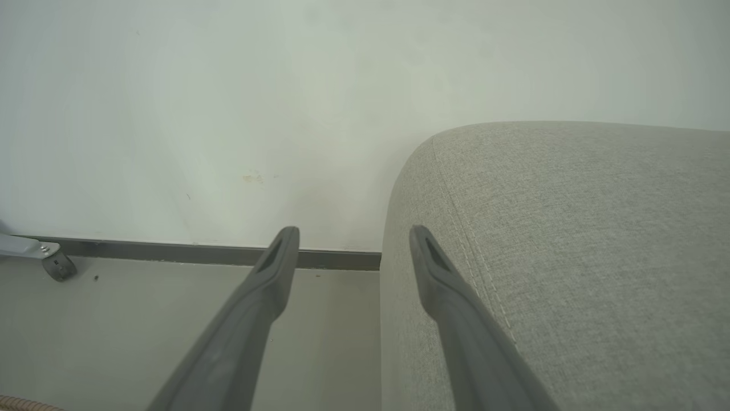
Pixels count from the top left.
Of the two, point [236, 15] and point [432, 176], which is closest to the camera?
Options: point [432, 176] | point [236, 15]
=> point [432, 176]
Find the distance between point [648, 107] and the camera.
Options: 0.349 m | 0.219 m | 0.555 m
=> 0.349 m
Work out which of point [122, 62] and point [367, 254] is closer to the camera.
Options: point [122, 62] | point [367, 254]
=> point [122, 62]
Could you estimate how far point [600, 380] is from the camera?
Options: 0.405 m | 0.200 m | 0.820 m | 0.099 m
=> 0.099 m
